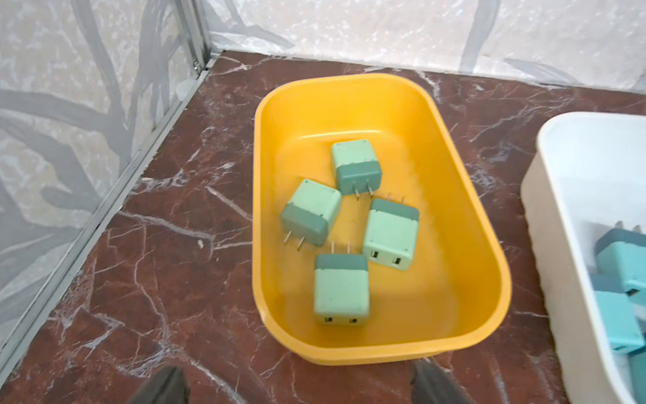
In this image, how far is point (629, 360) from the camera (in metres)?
0.262

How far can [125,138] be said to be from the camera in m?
0.421

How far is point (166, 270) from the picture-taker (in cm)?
29.8

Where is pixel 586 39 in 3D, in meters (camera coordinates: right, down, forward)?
(0.312, -0.183, 0.433)

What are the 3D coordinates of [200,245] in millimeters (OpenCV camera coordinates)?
(-113, 37, 313)

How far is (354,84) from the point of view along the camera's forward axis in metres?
0.346

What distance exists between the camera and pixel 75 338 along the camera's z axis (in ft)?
0.869

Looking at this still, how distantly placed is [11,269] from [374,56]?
480mm

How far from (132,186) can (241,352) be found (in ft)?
0.672

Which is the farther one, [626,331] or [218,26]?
[218,26]

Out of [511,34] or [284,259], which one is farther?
[511,34]

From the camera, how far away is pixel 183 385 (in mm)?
96

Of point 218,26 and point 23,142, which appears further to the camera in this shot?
point 218,26

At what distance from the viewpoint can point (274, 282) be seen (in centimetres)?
27.3

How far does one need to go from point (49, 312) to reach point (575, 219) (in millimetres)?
459

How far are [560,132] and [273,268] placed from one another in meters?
0.271

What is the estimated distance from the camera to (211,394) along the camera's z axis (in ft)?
0.810

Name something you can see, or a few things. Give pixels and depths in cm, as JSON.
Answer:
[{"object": "yellow box", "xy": [437, 285], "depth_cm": 29.0}]
